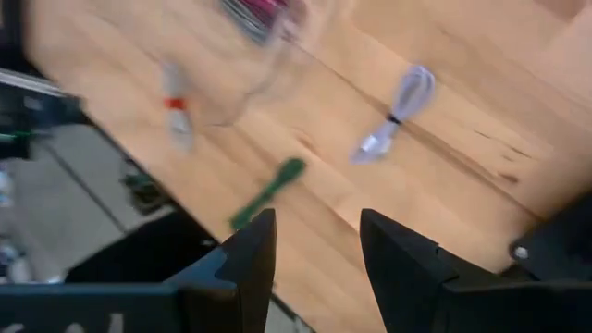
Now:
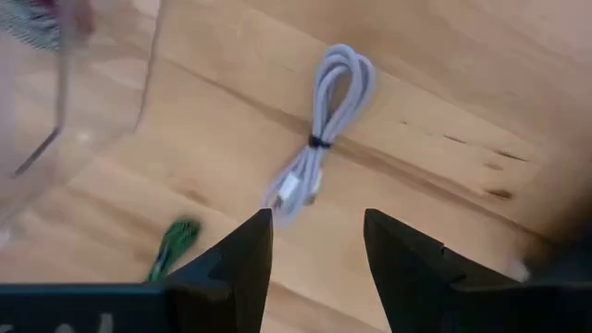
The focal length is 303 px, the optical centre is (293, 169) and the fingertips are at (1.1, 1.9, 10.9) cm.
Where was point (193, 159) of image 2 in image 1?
[315, 121]
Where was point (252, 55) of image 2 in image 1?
[365, 63]
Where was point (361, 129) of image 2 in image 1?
[421, 117]
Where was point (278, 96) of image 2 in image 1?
[375, 89]
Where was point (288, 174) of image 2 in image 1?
[369, 135]
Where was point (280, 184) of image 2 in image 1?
[364, 141]
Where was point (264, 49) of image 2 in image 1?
[373, 62]
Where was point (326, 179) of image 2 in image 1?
[393, 147]
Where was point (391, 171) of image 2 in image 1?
[436, 149]
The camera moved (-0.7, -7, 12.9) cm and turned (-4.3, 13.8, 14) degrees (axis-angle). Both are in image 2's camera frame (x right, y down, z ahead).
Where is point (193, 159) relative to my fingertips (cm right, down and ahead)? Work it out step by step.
Same point in image 1: (315, 121)
Lens distortion: small
With the camera's turn undone = (315, 121) rotated by (4.3, -13.8, -14) degrees = (226, 102)
Disparity in y = 102 - 159 = -57 px
Pixels from centre = 102 - 169 = -67 px
Depth = (focal length * move down - pixels from centre * move ahead) / disparity = (303 * (-7) - (-67) * 12.9) / (-57) = (-2121 - (-864.3)) / (-57) = -1256.7 / (-57) = 22.0 cm
Right of the camera = (x - centre x) * depth / focal length = (193 - 293) * 22.0 / 303 = -7.3 cm
Down from the camera = (y - centre y) * depth / focal length = (159 - 169) * 22.0 / 303 = -0.7 cm
Offset = (right, down, depth) - fingertips = (-7.3, -0.7, 22.0) - (1.1, 1.9, 10.9) = (-8.4, -2.6, 11.1) cm
Between the fingers? no
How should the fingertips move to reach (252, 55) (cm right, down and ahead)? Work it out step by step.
Same point in image 1: (365, 63)
Lens distortion: small
With the camera's turn undone = (365, 63) rotated by (4.3, -13.8, -14) degrees = (262, 33)
Disparity in y = 33 - 55 = -22 px
Pixels from centre = 33 - 169 = -136 px
Depth = (focal length * move down - pixels from centre * move ahead) / disparity = (303 * (-7) - (-136) * 12.9) / (-22) = (-2121 - (-1754.4)) / (-22) = -366.6 / (-22) = 16.7 cm
Right of the camera = (x - centre x) * depth / focal length = (252 - 293) * 16.7 / 303 = -2.3 cm
Down from the camera = (y - centre y) * depth / focal length = (55 - 169) * 16.7 / 303 = -6.3 cm
Offset = (right, down, depth) - fingertips = (-2.3, -6.3, 16.7) - (1.1, 1.9, 10.9) = (-3.4, -8.2, 5.8) cm
Between the fingers? no
